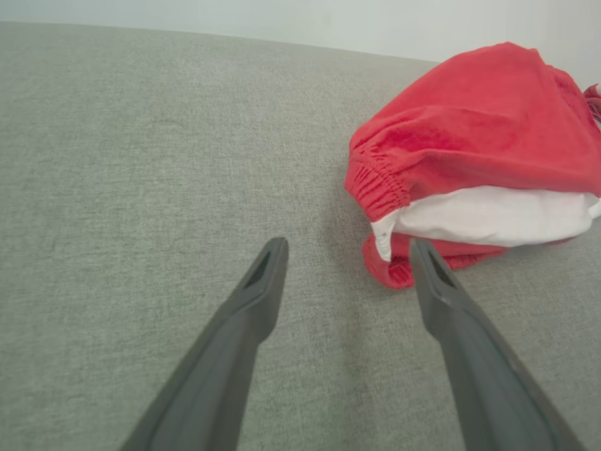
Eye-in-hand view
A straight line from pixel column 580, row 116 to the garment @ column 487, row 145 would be 6.4 inches long.
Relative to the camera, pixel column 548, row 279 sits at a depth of 6.8 inches.
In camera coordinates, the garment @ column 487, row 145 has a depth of 7.0 inches.
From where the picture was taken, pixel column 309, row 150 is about 8.3 inches away.
